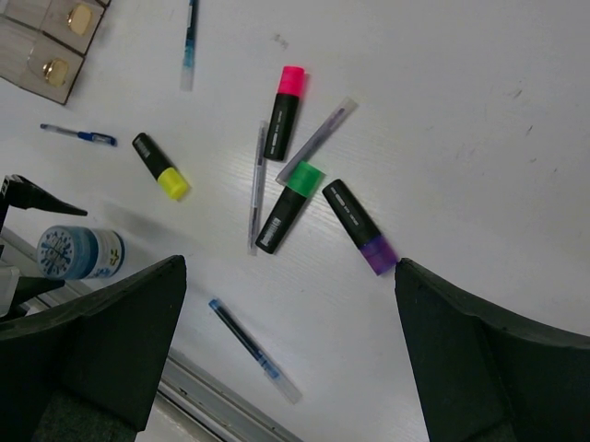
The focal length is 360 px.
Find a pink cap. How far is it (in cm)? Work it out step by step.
Pixel: (291, 83)
Edges: (289, 94), (295, 66)
Size in pixels = sqrt((295 - 289)^2 + (94 - 66)^2) = 29 px
True size ≈ 3.2 cm
Depth = focal length * true size / size in pixels = 360 * 3.2 / 29 = 39.7 cm
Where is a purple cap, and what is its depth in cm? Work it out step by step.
Pixel: (378, 252)
Edges: (371, 242), (389, 269)
Size in pixels = sqrt((389 - 371)^2 + (269 - 242)^2) = 32 px
True size ≈ 3.1 cm
Depth = focal length * true size / size in pixels = 360 * 3.1 / 32 = 34.9 cm
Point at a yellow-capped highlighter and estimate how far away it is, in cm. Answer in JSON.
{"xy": [160, 166], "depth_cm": 44.4}
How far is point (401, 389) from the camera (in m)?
0.342
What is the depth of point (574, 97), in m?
0.320
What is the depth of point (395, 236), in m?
0.359
